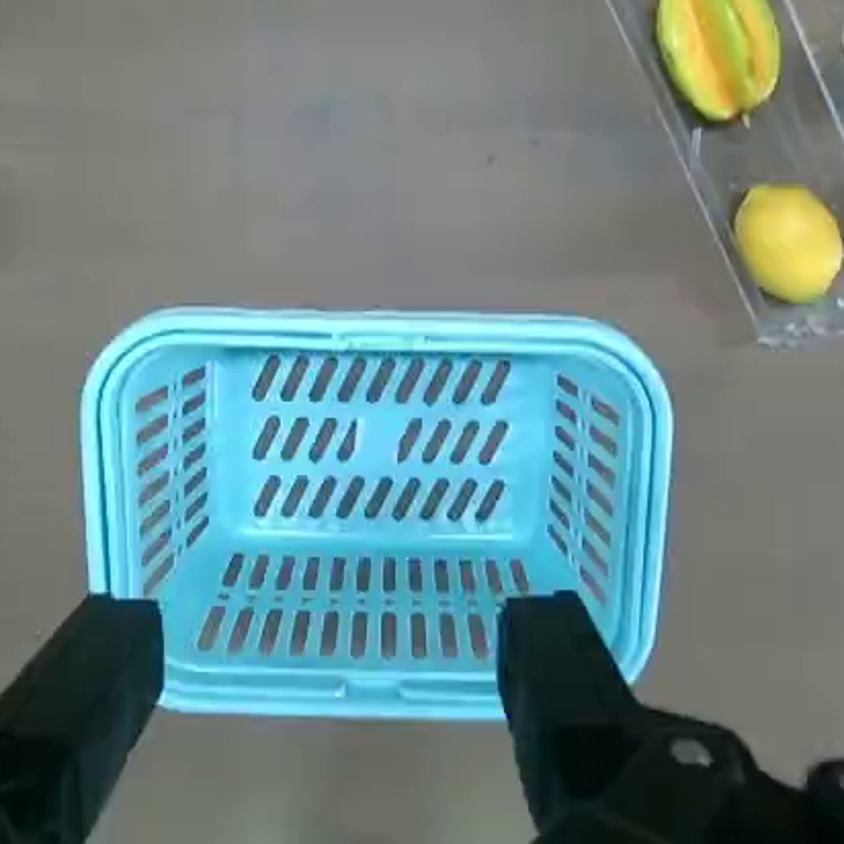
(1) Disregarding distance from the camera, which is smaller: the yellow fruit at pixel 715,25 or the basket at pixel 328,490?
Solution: yellow fruit
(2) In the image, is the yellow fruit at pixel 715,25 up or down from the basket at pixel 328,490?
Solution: up
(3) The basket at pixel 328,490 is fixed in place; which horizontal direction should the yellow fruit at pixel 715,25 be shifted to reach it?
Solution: left
